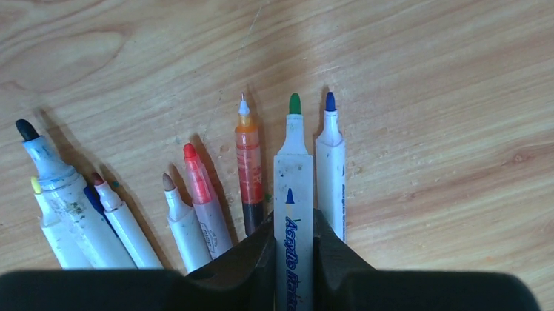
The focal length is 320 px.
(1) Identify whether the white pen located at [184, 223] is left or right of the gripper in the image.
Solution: left
